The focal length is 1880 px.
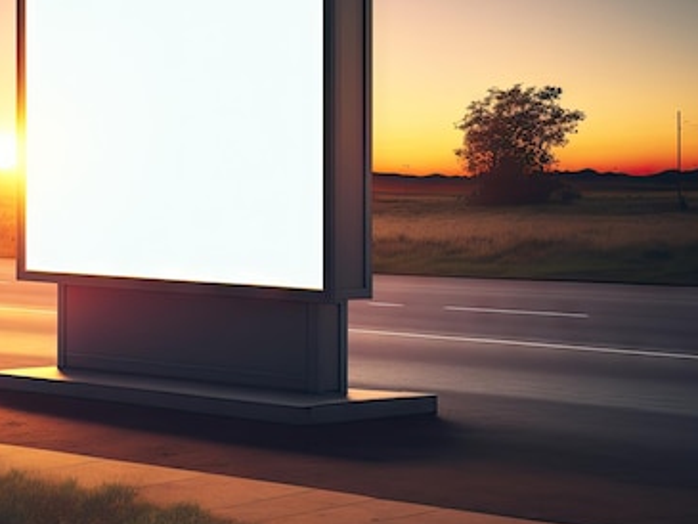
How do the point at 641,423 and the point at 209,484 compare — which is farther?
the point at 641,423

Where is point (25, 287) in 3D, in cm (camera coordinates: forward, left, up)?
(3385, 578, -46)

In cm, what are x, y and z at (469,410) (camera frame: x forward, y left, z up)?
(1565, -100, -123)

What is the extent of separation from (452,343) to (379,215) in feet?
187

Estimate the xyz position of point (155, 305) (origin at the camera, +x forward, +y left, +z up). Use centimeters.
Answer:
(1650, 169, -38)

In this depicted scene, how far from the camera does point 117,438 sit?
46.3 ft

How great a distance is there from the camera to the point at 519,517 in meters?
10.8

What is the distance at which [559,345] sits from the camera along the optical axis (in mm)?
21766

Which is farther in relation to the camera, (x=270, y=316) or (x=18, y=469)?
(x=270, y=316)

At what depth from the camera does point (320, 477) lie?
40.2 feet

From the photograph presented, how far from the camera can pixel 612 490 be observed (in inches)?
460

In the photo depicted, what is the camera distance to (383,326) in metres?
24.5

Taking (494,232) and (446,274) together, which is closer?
(446,274)

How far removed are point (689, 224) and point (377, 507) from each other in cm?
5787

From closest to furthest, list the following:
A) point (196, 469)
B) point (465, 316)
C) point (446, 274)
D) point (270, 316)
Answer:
1. point (196, 469)
2. point (270, 316)
3. point (465, 316)
4. point (446, 274)

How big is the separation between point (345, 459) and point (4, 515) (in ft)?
10.8

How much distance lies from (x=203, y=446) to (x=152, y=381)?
278cm

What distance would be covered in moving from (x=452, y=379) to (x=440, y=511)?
7567 mm

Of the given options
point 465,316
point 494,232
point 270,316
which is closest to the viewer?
point 270,316

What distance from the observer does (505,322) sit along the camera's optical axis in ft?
83.5

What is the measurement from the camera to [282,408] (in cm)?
1471

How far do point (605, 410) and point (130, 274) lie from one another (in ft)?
14.0

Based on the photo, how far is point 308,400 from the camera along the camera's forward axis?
14.9 m
